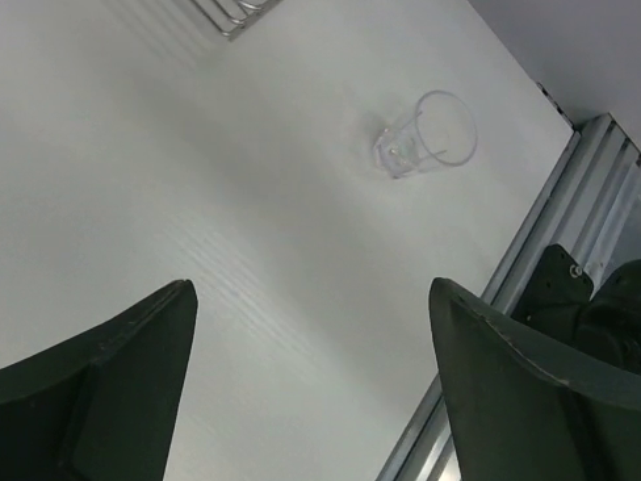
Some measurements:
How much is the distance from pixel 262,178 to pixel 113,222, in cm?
Around 12 centimetres, point to point.
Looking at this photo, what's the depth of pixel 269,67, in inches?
It's roughly 17 inches from the lens.
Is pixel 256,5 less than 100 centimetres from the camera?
Yes.
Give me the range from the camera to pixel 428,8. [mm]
521 millimetres.
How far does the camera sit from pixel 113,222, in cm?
About 34 centimetres.
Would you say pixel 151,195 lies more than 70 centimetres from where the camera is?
No.
